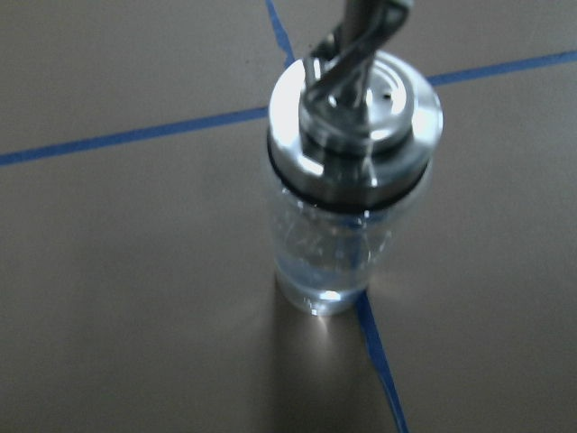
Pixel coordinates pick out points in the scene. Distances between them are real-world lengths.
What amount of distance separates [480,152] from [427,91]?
21.2 cm

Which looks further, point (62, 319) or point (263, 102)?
point (263, 102)

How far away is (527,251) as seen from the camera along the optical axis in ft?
0.925

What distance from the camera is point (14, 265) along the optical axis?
271 millimetres

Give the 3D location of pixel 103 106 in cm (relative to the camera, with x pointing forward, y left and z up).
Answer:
(32.2, 14.4, 8.4)

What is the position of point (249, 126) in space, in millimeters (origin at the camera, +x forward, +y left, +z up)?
(317, 31, 67)

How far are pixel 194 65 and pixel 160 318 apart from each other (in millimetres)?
203

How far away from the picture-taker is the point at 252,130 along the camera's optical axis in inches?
12.41

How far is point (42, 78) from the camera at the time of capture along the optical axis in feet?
1.087

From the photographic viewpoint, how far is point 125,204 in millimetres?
290

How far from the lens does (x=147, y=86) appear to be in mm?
330

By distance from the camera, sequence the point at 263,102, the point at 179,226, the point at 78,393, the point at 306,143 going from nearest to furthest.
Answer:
the point at 306,143 → the point at 78,393 → the point at 179,226 → the point at 263,102

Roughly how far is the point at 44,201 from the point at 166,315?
0.398 ft

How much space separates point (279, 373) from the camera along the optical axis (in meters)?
0.248

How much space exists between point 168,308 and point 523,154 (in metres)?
0.276

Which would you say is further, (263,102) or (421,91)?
(263,102)

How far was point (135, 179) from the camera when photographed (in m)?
0.297

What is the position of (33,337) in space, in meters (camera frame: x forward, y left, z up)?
(0.254, 0.156, -0.075)

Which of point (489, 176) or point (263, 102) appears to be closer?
point (489, 176)

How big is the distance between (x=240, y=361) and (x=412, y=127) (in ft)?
0.604

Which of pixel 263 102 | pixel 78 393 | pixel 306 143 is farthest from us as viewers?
pixel 263 102

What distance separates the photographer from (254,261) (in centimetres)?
27.5

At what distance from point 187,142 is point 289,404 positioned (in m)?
0.194
